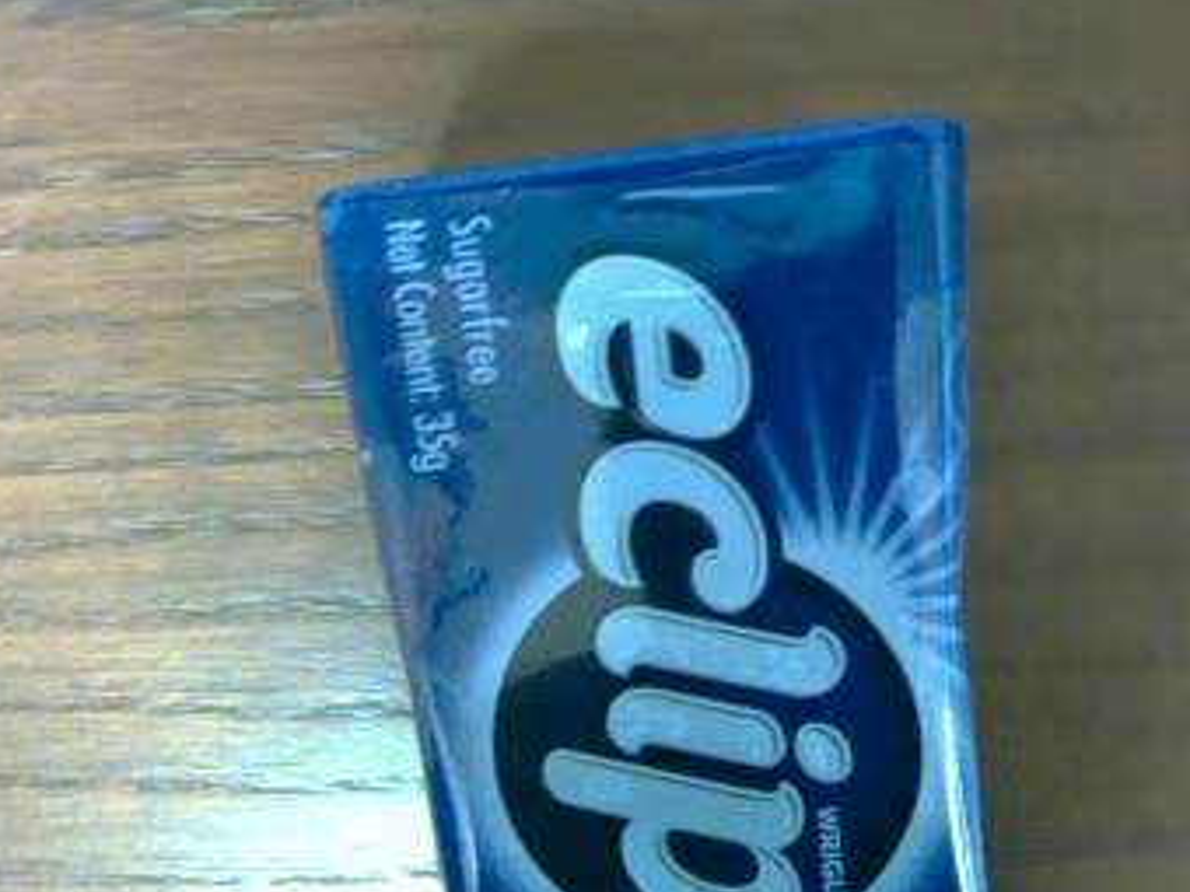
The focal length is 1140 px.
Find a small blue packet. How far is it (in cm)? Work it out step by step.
Position in the image: (656, 323)
Edge pixels: (418, 707), (963, 675)
Apparent size = √((963 - 418)² + (707 - 675)²) = 546 px
True size ≈ 3.5 cm
Distance = focal length · true size / apparent size = 1140 · 3.5 / 546 = 7.3 cm
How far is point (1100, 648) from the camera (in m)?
0.093
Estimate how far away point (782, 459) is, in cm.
6.9
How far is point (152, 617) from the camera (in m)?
0.096
